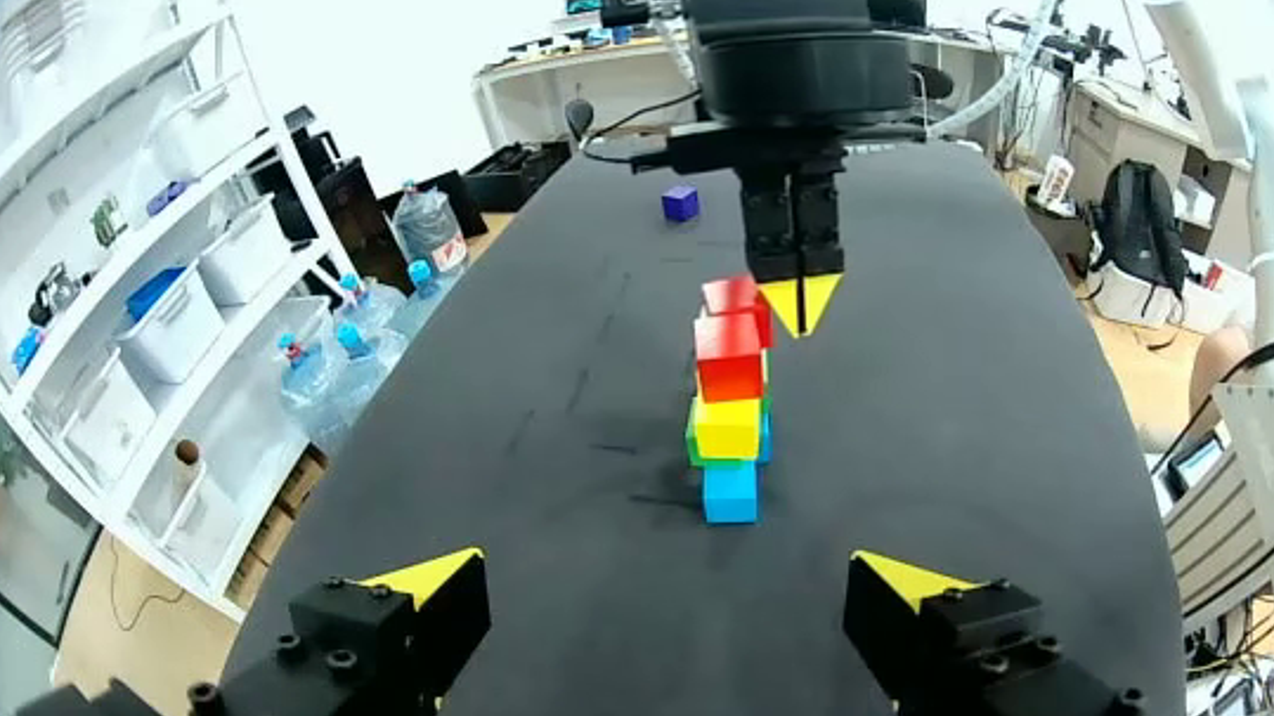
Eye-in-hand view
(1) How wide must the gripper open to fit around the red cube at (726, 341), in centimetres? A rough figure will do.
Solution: 3 cm
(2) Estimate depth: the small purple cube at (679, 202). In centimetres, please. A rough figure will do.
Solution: 54 cm
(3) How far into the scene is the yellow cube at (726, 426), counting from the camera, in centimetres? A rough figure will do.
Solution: 24 cm
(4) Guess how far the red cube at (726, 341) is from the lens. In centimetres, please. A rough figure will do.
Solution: 23 cm
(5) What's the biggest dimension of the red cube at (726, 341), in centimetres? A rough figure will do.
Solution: 4 cm
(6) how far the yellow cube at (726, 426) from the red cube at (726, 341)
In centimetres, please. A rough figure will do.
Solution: 4 cm
